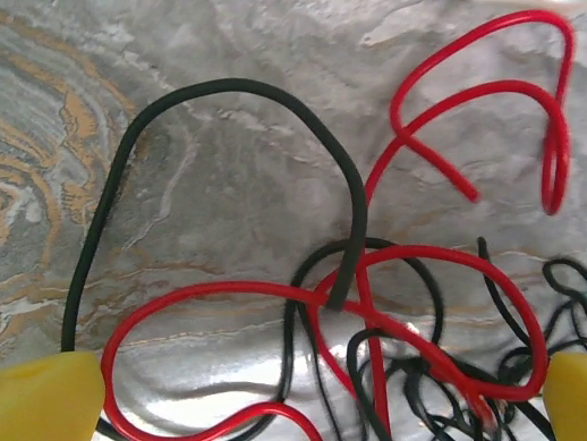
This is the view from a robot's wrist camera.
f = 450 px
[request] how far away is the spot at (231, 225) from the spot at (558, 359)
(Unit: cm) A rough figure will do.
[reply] The spot at (558, 359) and the spot at (231, 225) sit about 8 centimeters from each other.
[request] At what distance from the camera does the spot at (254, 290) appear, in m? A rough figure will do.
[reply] The distance from the camera to the spot at (254, 290) is 0.11 meters.
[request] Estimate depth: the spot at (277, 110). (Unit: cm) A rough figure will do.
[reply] The spot at (277, 110) sits 11 centimeters from the camera.
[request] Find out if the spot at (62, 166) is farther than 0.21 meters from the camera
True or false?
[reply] False
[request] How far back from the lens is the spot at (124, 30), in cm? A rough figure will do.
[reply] Along the camera's viewing axis, the spot at (124, 30) is 10 centimeters out.
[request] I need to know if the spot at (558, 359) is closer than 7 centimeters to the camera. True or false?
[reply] False
